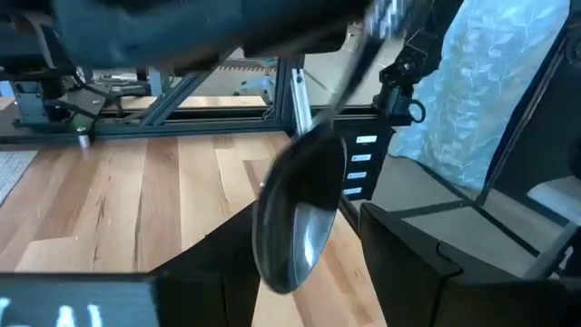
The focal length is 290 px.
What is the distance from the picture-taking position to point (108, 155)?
0.408 m

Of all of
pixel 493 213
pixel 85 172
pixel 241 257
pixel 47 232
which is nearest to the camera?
pixel 241 257

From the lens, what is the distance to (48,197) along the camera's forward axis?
32.3 cm

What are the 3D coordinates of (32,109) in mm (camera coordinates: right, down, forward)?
(-352, -78, 393)

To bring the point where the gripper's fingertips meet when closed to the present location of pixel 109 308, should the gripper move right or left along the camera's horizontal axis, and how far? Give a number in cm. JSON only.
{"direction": "left", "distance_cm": 3.2}

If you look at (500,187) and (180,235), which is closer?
(180,235)

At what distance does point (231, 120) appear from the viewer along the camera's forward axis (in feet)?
1.668

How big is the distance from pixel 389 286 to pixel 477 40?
7.940 ft

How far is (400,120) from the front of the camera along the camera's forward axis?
0.610 metres

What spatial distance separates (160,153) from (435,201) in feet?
6.287

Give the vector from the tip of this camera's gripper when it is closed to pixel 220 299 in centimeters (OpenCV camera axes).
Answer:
(-2.3, 0.5, -5.7)

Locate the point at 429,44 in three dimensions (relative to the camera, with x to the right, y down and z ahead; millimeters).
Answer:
(234, -209, 498)

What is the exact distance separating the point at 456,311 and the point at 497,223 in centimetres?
218.2

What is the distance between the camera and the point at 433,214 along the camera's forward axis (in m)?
1.825

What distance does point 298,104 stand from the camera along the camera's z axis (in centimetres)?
48.0

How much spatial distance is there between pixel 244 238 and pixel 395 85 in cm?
56.7

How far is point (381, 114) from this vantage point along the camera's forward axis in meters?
0.601

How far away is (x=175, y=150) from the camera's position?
0.440 meters

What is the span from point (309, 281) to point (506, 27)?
7.501 feet

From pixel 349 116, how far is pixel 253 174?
26.6 centimetres

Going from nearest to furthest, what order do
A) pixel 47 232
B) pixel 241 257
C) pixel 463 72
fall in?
pixel 241 257, pixel 47 232, pixel 463 72

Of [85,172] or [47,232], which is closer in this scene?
[47,232]

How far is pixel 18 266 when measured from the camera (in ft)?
0.812

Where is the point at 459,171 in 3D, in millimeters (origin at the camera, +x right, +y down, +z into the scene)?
(1300, 28, 2274)

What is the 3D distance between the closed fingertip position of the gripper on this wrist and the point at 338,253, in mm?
206

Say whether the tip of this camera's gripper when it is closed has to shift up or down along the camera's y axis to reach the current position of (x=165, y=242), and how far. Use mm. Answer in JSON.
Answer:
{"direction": "down", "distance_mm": 54}

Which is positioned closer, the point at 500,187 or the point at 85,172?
the point at 85,172
